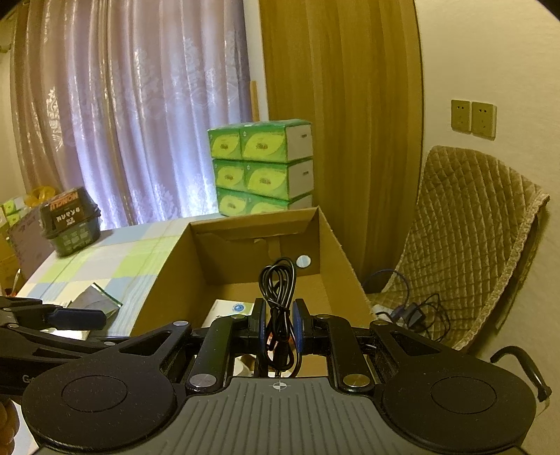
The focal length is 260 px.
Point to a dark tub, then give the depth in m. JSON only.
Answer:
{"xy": [70, 226], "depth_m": 0.574}

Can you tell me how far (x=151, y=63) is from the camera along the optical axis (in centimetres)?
112.5

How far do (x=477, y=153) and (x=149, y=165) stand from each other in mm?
1588

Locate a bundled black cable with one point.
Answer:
(278, 291)

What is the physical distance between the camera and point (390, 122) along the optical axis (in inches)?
27.17

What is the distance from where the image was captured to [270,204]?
58.9cm

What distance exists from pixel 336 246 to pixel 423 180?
1.803ft

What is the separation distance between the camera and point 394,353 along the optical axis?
0.217 feet

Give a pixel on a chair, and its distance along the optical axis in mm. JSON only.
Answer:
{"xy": [469, 242], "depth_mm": 517}

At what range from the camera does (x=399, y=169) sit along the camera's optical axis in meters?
0.771

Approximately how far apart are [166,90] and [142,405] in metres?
1.635

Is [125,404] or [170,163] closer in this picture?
[125,404]

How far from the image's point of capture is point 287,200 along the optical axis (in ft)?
1.806

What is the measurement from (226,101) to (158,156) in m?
0.525

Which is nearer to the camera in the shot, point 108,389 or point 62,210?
point 108,389

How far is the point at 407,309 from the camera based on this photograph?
0.668 m

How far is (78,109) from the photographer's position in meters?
1.101

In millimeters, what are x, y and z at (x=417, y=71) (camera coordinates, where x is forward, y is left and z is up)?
(609, -434, 539)

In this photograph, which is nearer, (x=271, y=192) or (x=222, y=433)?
(x=222, y=433)

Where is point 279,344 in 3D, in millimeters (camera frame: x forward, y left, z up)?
(118, 0, -48)
